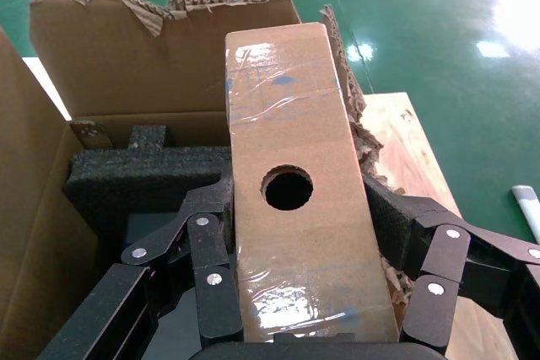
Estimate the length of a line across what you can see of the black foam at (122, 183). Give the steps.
Physical size ≈ 16.6 cm
Endpoints: (76, 207), (197, 146)
Apparent size = √((197 − 76)² + (207 − 146)²) = 136 px
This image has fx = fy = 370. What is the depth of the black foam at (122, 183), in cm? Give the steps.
Depth = focal length × physical size ÷ apparent size = 370 × 16.6 ÷ 136 = 45.2 cm
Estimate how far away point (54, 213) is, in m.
0.40
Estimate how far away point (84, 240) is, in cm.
46.6
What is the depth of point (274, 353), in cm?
6.8
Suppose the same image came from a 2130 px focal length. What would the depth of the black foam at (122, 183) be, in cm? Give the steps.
Depth = focal length × physical size ÷ apparent size = 2130 × 16.6 ÷ 136 = 260.0 cm
